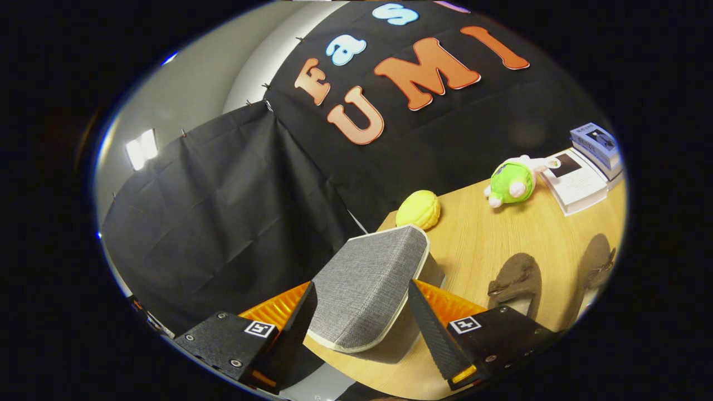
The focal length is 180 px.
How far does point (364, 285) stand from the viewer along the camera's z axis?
0.229 metres

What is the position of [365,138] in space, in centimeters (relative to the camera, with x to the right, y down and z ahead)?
(1.7, -39.2, 83.8)

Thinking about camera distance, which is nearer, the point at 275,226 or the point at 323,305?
the point at 323,305

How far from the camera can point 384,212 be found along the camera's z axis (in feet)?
3.512

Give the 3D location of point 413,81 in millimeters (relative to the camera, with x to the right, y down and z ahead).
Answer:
(205, -573, 532)

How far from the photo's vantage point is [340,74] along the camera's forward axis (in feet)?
2.163

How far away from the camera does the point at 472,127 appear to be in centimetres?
53.5

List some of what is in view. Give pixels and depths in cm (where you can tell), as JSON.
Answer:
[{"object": "wooden table", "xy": [478, 239], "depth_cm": 36.9}, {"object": "green plush toy", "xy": [512, 182], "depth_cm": 30.1}, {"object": "white booklet", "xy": [574, 180]}, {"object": "yellow round toy", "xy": [418, 209], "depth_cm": 54.5}, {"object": "grey woven storage box lid", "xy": [364, 284], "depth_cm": 23.2}, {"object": "blue box", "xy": [596, 145]}]

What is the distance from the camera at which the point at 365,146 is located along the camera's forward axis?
865 mm

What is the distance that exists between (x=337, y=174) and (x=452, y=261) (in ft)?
2.891

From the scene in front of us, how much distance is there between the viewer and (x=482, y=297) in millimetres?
228

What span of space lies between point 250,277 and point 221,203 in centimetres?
46.3

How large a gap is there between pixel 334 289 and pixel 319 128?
977 millimetres

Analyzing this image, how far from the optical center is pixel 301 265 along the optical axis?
0.854 meters

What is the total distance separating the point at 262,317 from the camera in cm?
7.9

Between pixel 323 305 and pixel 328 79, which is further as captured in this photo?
pixel 328 79

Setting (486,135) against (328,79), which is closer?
(486,135)

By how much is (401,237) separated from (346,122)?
2.596ft
